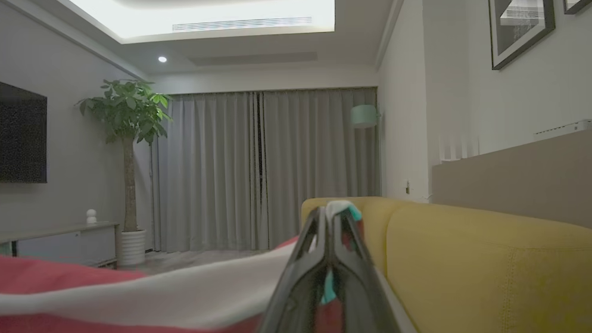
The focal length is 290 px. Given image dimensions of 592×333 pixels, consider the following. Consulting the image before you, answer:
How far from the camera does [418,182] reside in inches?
75.26

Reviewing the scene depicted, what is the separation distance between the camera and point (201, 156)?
387.6cm

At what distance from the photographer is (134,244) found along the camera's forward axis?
3071mm

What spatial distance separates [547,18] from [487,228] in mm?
977

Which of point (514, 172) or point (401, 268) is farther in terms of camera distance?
point (401, 268)

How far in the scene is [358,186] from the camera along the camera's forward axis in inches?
141.15

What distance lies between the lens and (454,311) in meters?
0.600

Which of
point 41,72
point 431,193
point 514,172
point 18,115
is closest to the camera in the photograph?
point 514,172

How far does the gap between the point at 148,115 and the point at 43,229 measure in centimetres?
139.4

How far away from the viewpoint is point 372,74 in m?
3.672

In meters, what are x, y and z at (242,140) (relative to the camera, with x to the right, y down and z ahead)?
(-0.669, -0.314, 3.831)

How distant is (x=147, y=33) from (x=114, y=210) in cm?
186.2

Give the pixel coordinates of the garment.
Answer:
(93, 304)

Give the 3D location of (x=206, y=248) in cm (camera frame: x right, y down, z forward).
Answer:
(-111.5, 103.4, 373.0)

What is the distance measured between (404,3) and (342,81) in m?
1.451

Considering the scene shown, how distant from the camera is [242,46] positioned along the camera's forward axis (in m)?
3.416

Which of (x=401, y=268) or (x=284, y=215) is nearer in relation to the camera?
(x=401, y=268)

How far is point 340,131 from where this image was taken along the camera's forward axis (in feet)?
12.096
